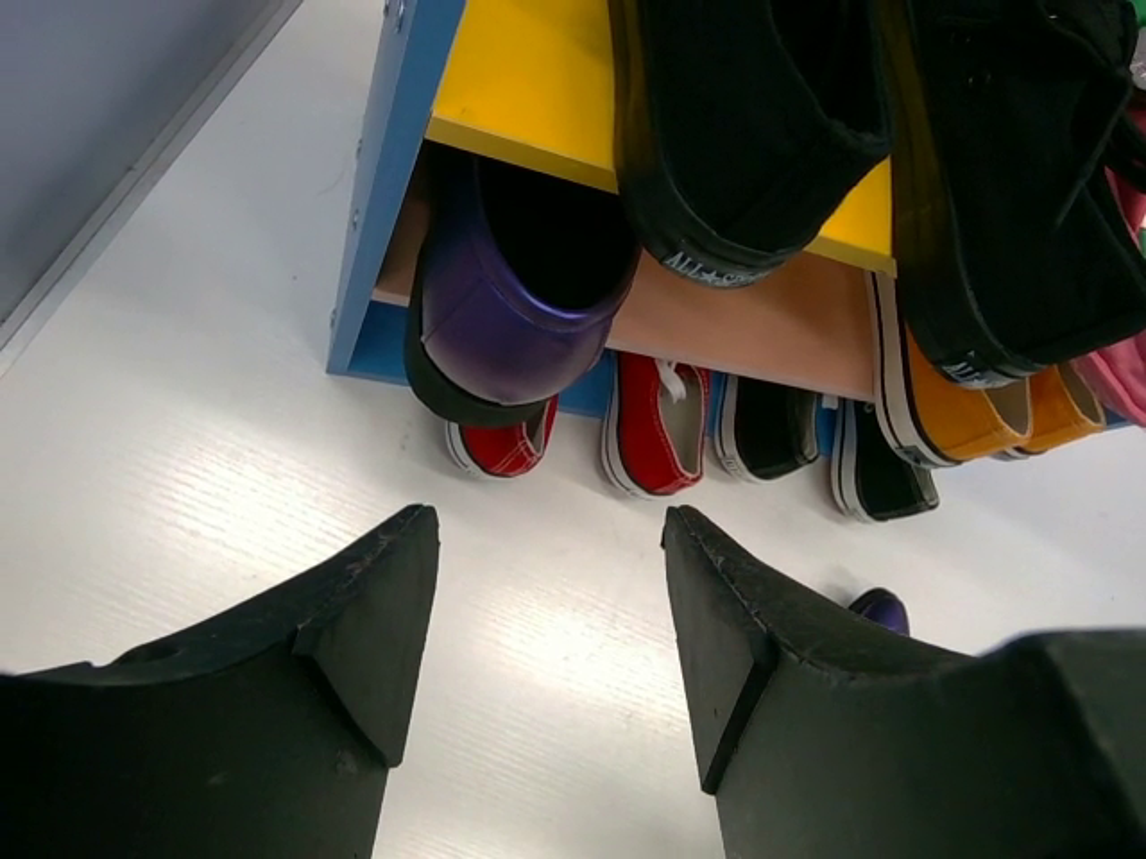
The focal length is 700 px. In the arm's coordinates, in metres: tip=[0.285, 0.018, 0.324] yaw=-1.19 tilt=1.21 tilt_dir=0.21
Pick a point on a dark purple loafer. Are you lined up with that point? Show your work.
Dark purple loafer: at (527, 263)
Going straight down, the gripper lands at: (368, 601)
Offset right in the picture ≈ 0.020 m
Offset up in the picture ≈ 0.106 m
Picture right, in the arm's axes = (cos(yaw), sin(yaw)) = (cos(-1.19), sin(-1.19)) = (0.372, -0.928)
Picture up, in the arm's axes = (-sin(yaw), cos(yaw)) = (0.928, 0.372)
Move = offset right × picture right + offset up × picture up = 0.020 × (0.372, -0.928) + 0.106 × (0.928, 0.372) = (0.106, 0.021) m
Goal = tip + move = (0.285, 0.018) + (0.106, 0.021) = (0.391, 0.039) m
Length of the move = √(0.106² + 0.021²) = 0.108 m
Lined up (within 0.02 m)? 0.108 ≥ 0.02, so no
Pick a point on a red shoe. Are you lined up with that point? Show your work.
Red shoe: at (658, 407)
Going straight down, the gripper lands at: (368, 601)
Offset right in the picture ≈ 0.165 m
Offset up in the picture ≈ 0.121 m
Picture right, in the arm's axes = (cos(yaw), sin(yaw)) = (cos(-1.19), sin(-1.19)) = (0.372, -0.928)
Picture up, in the arm's axes = (-sin(yaw), cos(yaw)) = (0.928, 0.372)
Move = offset right × picture right + offset up × picture up = 0.165 × (0.372, -0.928) + 0.121 × (0.928, 0.372) = (0.174, -0.108) m
Goal = tip + move = (0.285, 0.018) + (0.174, -0.108) = (0.459, -0.090) m
Length of the move = √(0.174² + (-0.108)²) = 0.205 m
Lined up (within 0.02 m)? 0.205 ≥ 0.02, so no
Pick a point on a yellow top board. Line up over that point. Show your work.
Yellow top board: at (527, 85)
Going straight down, the gripper lands at: (368, 601)
Offset right in the picture ≈ 0.005 m
Offset up in the picture ≈ 0.145 m
Picture right, in the arm's axes = (cos(yaw), sin(yaw)) = (cos(-1.19), sin(-1.19)) = (0.372, -0.928)
Picture up, in the arm's axes = (-sin(yaw), cos(yaw)) = (0.928, 0.372)
Move = offset right × picture right + offset up × picture up = 0.005 × (0.372, -0.928) + 0.145 × (0.928, 0.372) = (0.136, 0.049) m
Goal = tip + move = (0.285, 0.018) + (0.136, 0.049) = (0.421, 0.067) m
Length of the move = √(0.136² + 0.049²) = 0.145 m
Already lined up (within 0.02 m)? 0.145 ≥ 0.02, so no
